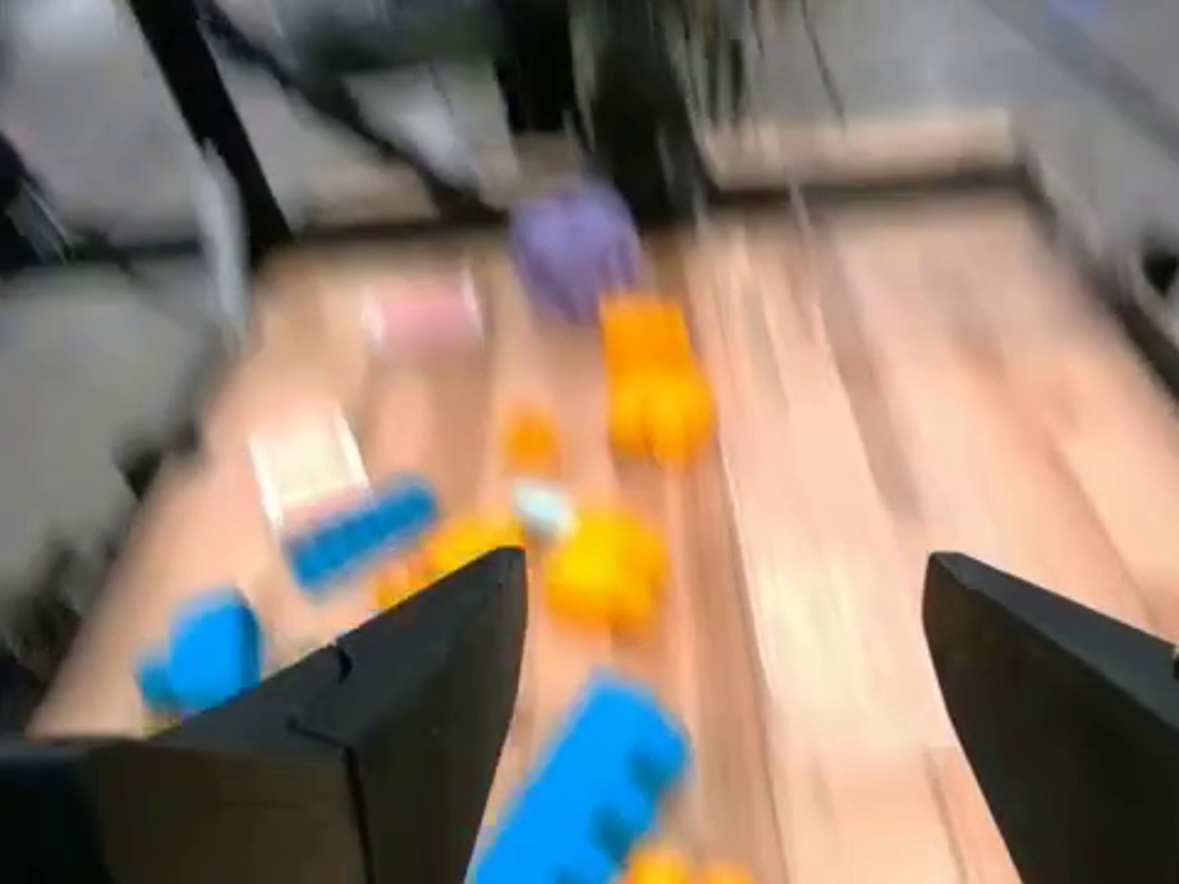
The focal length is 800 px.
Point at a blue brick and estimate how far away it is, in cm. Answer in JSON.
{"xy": [585, 811], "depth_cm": 36.1}
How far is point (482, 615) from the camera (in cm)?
8.6
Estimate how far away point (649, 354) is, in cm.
60.1
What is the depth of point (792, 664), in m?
0.441
